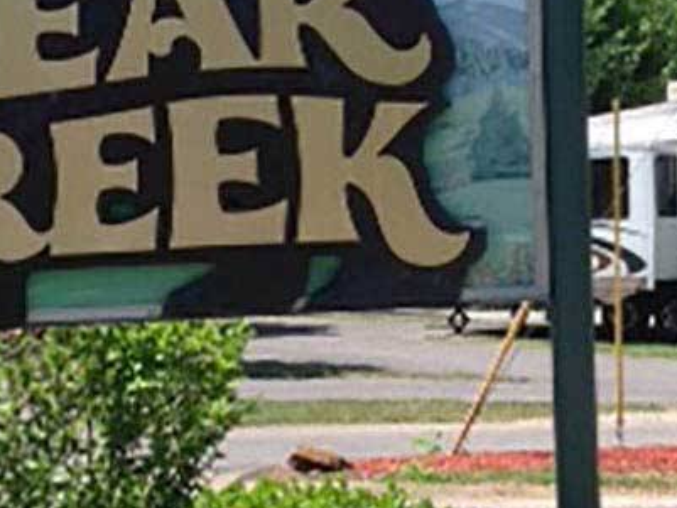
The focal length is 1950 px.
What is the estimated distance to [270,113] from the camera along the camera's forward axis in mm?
5453

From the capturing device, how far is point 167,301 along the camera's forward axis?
5420 mm

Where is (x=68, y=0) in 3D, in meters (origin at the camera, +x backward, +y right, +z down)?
(-5.41, -0.75, -0.71)

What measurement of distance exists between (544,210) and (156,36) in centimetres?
119

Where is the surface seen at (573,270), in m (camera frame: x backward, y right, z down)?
(-5.49, 0.65, 0.05)

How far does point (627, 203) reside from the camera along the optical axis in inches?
1194

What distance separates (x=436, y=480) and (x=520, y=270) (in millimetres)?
8490

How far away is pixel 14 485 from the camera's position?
19.9 feet

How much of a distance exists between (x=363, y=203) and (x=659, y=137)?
2527 centimetres

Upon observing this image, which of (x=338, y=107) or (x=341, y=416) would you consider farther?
(x=341, y=416)

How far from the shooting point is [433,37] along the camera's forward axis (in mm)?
5543

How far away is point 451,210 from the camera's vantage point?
5.55 m

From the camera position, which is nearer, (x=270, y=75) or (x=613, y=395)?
(x=270, y=75)

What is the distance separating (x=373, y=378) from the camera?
2521cm

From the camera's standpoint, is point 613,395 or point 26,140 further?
point 613,395

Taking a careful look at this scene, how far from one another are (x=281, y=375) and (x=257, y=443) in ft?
26.5

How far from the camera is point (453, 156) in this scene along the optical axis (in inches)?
219

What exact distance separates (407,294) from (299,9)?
33.7 inches

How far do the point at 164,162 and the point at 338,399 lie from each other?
1683 centimetres

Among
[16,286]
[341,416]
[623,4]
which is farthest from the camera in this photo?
[623,4]

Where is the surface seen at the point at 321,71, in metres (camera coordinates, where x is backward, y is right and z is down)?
(-5.49, -0.05, -0.51)

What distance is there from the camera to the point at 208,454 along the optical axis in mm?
6357

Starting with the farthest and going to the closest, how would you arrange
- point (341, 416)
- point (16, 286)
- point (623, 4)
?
point (623, 4) > point (341, 416) > point (16, 286)
